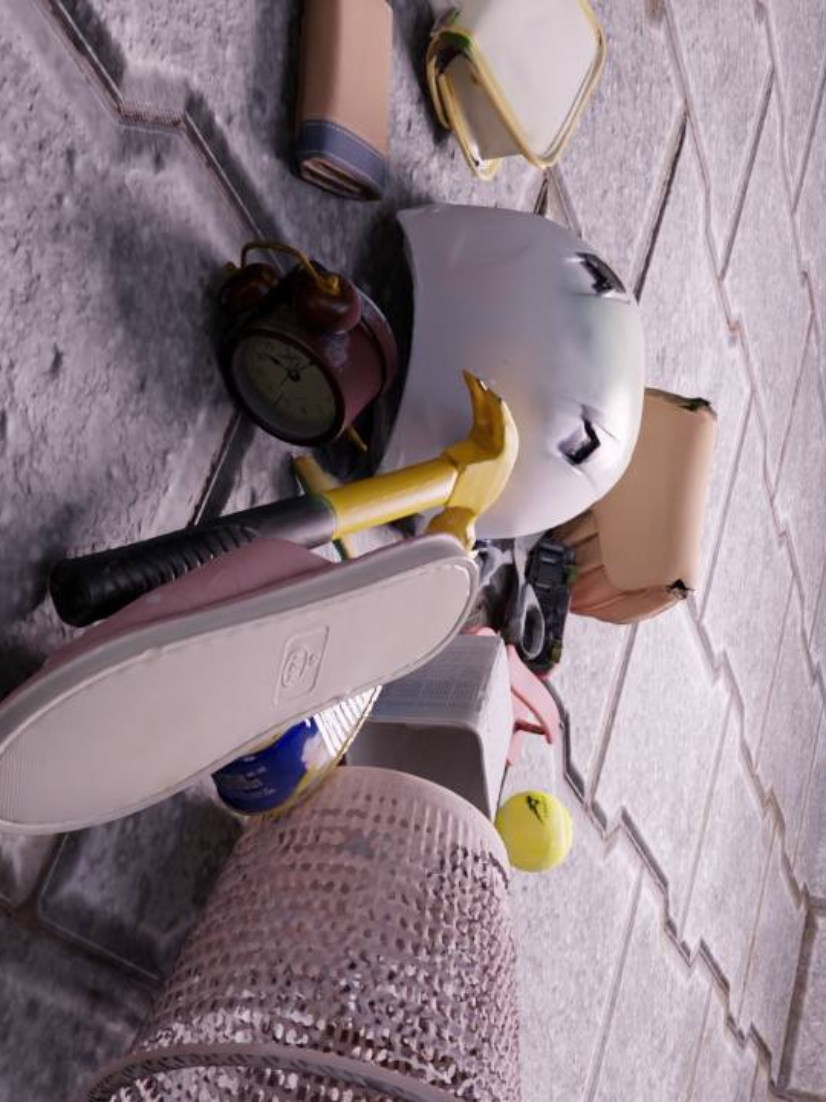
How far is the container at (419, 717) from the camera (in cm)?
91.3
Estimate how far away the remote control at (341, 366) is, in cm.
82.6
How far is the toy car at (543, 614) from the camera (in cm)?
112.8
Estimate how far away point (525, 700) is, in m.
1.011
